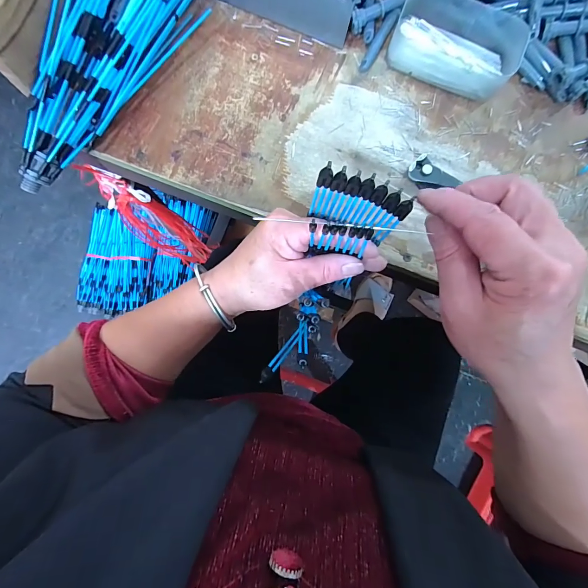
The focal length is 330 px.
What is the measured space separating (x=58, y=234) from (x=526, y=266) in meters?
1.330

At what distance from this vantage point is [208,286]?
0.811ft

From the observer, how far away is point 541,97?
1.146 feet

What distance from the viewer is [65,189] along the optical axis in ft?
3.779

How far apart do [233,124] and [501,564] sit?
376mm

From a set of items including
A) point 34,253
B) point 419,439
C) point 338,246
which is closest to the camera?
point 338,246

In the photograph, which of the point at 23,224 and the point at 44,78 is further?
the point at 23,224

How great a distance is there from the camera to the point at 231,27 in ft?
1.115

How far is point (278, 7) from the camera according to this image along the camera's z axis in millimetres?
345

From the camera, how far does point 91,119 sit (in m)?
0.301

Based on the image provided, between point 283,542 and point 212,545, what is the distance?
0.034m

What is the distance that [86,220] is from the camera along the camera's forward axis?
109.8 cm

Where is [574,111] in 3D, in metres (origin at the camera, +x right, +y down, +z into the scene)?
(0.290, -0.189, 0.352)

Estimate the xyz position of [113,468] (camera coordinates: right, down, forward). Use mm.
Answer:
(-86, 82, 157)

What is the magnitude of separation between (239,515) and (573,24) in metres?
0.514

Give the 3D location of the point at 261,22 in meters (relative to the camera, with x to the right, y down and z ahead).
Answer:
(-0.034, -0.279, 0.342)

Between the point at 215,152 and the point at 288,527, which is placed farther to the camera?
the point at 215,152

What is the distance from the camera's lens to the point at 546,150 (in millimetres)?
346

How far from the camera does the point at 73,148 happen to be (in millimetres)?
304

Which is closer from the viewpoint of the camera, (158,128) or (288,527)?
(288,527)

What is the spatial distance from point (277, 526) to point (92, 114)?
0.354 meters

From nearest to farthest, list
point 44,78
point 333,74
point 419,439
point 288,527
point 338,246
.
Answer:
point 288,527, point 338,246, point 44,78, point 333,74, point 419,439

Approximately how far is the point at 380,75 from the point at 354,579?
1.330 feet
